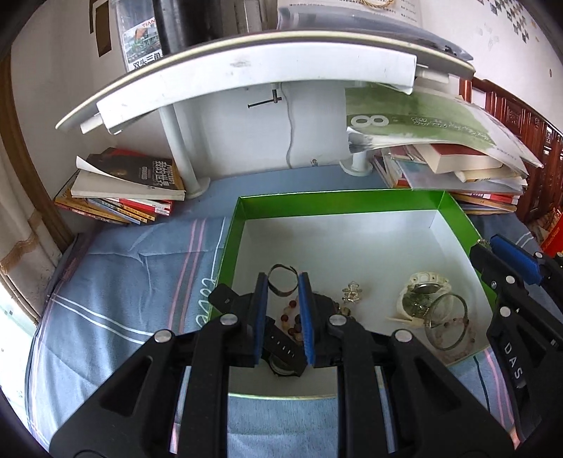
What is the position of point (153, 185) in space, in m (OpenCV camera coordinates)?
(-0.221, -0.065, 0.324)

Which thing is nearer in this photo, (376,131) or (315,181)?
(376,131)

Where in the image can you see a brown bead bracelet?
(292,317)

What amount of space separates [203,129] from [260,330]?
427mm

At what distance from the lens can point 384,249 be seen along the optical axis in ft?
0.817

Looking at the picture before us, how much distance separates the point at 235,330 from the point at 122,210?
375 mm

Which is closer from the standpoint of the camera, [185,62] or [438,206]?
[185,62]

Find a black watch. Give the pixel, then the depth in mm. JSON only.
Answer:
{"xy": [285, 346], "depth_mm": 140}

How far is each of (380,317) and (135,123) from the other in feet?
1.806

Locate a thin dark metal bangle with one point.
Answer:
(282, 280)

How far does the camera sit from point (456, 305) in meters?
0.165

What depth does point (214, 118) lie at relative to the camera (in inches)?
15.17

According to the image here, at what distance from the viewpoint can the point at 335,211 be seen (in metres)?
0.256

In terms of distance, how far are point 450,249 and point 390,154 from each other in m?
0.153

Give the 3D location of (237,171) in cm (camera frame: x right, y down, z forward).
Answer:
(-9.8, -11.8, 47.2)

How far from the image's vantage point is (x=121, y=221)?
34.1cm

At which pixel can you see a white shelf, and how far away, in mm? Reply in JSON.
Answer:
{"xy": [246, 70], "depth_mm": 110}

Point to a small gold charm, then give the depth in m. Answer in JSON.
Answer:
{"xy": [352, 292], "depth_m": 0.204}

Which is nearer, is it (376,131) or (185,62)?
(185,62)

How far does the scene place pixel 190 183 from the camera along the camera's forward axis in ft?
1.307

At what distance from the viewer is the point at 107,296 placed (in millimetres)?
232

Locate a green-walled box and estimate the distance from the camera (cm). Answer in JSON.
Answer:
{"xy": [337, 200], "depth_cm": 24.5}

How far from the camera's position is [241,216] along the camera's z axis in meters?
0.246
